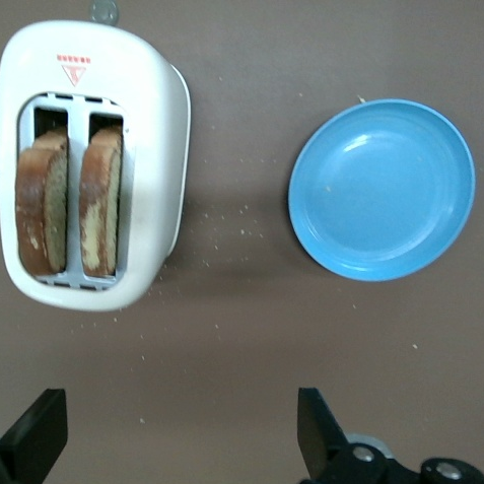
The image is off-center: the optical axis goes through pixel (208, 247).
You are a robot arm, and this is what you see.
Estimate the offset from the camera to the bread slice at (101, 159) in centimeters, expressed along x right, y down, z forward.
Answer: (-7.0, -5.7, 25.6)
